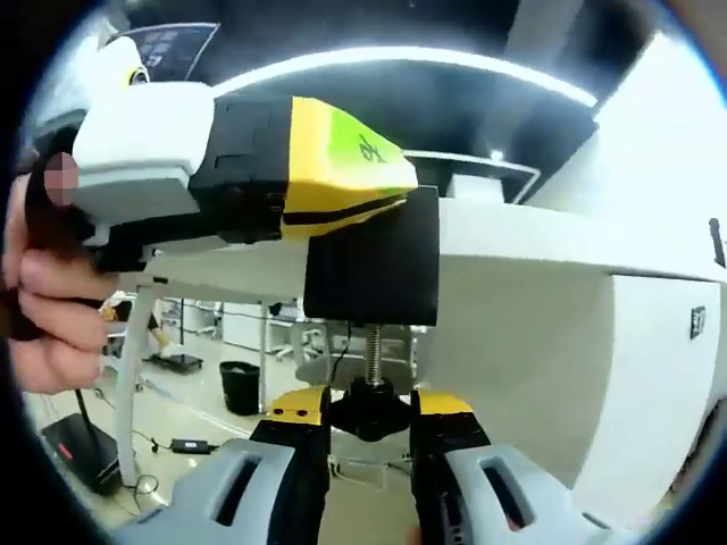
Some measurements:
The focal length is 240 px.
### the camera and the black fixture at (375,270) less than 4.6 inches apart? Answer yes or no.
Yes.

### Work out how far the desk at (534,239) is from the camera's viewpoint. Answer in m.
0.083 metres.

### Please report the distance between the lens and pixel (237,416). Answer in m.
1.038 metres.

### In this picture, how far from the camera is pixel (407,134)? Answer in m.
2.765 metres.

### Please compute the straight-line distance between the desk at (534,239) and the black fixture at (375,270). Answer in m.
0.068 metres.

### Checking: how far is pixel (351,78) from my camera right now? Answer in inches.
75.7 inches.

